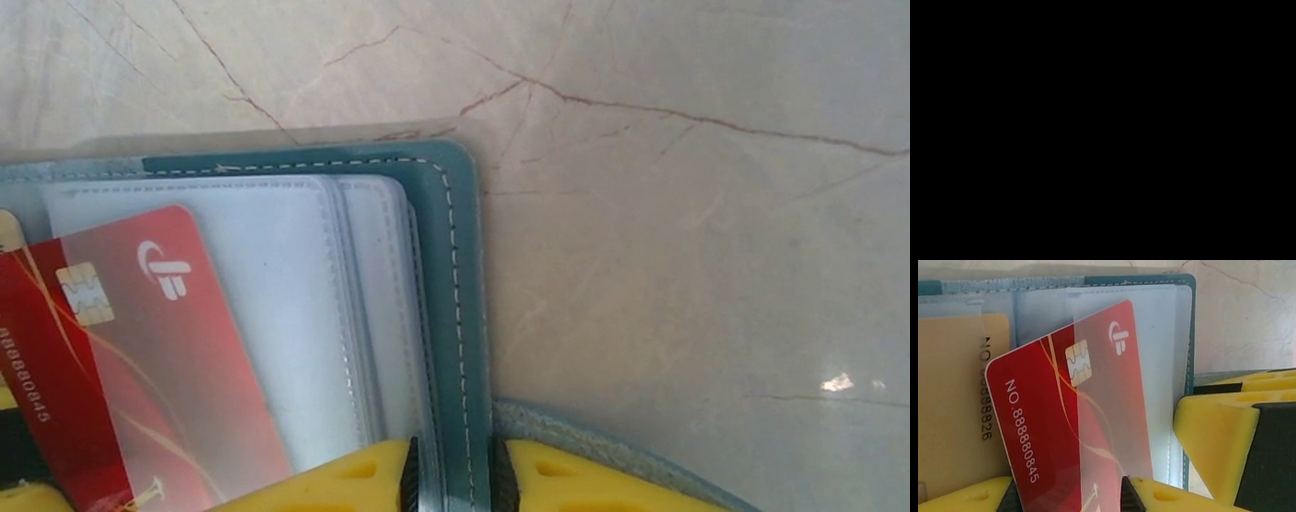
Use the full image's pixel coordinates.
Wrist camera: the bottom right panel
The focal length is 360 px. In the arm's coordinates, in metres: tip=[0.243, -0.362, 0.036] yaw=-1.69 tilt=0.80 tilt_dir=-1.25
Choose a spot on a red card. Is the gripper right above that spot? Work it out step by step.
Red card: pixel (1075, 442)
Going straight down, the gripper lands at: (1062, 491)
Gap right in the image ≈ 0.005 m
Gap up in the image ≈ 0.013 m
Image right, in the arm's axes = (cos(yaw), sin(yaw)) = (cos(-1.69), sin(-1.69)) = (-0.119, -0.993)
Image up, in the arm's axes = (-sin(yaw), cos(yaw)) = (0.993, -0.119)
Move = gap right × image right + gap up × image up = 0.005 × (-0.119, -0.993) + 0.013 × (0.993, -0.119) = (0.012, -0.007) m
Target = tip + move = (0.243, -0.362) + (0.012, -0.007) = (0.255, -0.369) m
Length of the move = √(0.012² + (-0.007)²) = 0.014 m
Lined up (within 0.02 m)? 0.014 < 0.02, so yes
